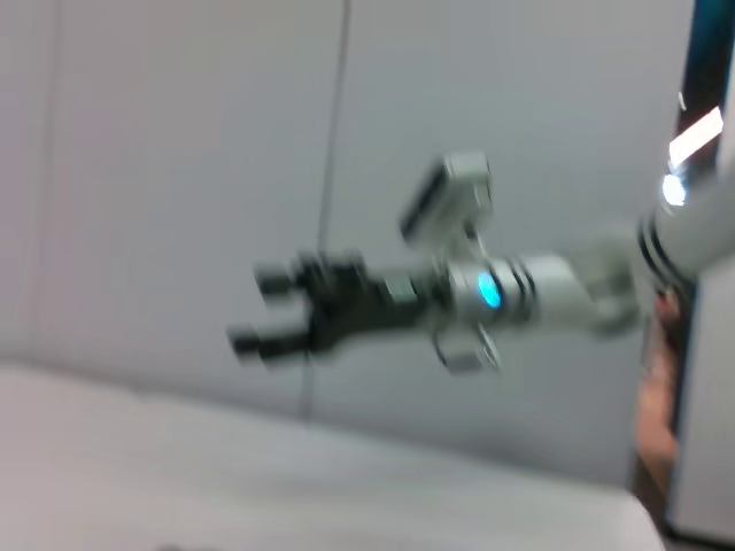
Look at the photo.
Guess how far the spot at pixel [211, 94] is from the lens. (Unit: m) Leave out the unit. 0.907
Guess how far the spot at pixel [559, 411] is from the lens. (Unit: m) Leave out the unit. 0.830
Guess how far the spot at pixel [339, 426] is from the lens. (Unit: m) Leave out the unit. 0.887
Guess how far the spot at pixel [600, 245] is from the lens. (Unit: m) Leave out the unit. 0.600
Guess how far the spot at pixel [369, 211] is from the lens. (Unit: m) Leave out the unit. 0.877
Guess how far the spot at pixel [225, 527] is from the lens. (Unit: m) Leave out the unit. 0.536
